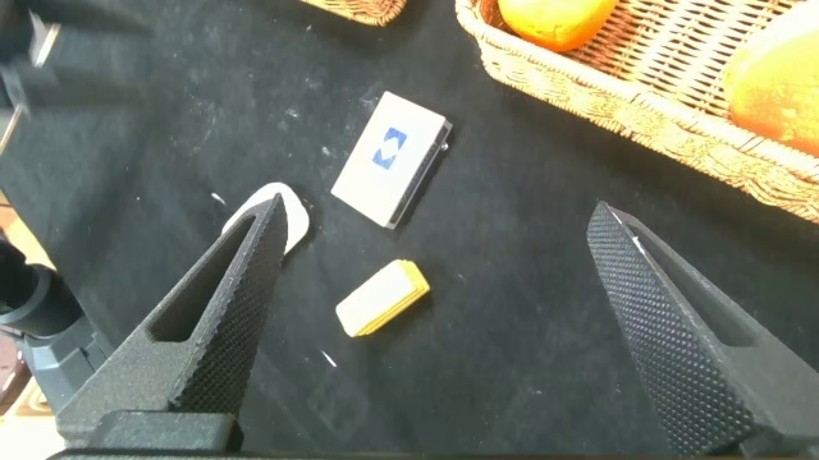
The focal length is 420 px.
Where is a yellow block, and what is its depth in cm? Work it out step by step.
Position in the image: (397, 286)
Edges: (343, 326), (419, 270)
Size in pixels = sqrt((419 - 343)^2 + (326 - 270)^2) = 94 px
Real size: about 7.2 cm
Distance from the camera = focal length * real size / size in pixels = 420 * 7.2 / 94 = 32.2 cm
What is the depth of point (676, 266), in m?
0.10
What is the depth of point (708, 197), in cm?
25.6
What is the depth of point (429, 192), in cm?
33.7
